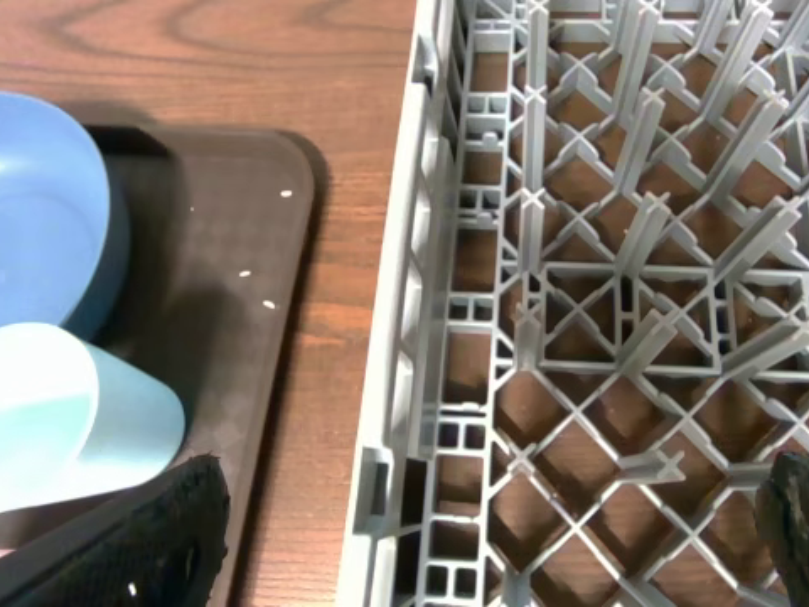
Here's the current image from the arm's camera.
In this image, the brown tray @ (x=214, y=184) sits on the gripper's left.
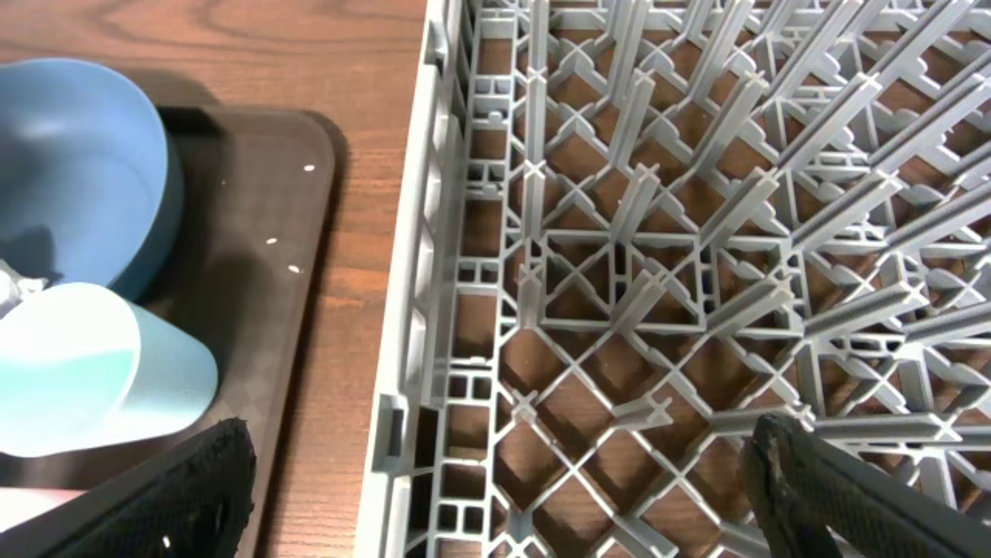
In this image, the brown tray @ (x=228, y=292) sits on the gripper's left.
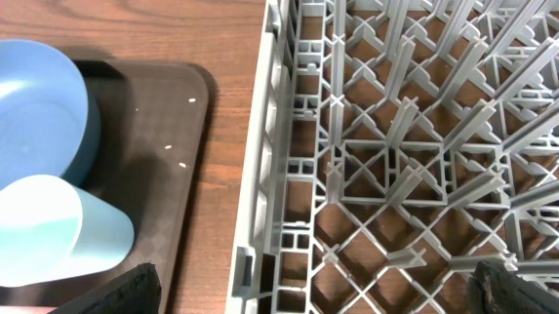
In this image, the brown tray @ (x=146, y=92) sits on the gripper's left.
